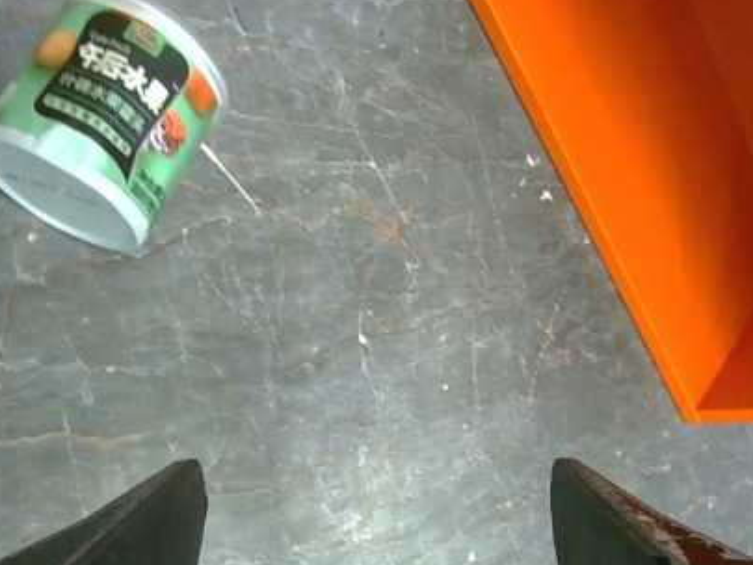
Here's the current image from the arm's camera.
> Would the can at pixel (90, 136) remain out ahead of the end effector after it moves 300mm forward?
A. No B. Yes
A.
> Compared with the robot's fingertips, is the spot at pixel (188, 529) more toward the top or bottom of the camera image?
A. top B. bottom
B.
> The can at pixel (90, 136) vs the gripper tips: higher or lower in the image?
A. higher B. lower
A.
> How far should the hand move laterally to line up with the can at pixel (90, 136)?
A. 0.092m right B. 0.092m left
B.
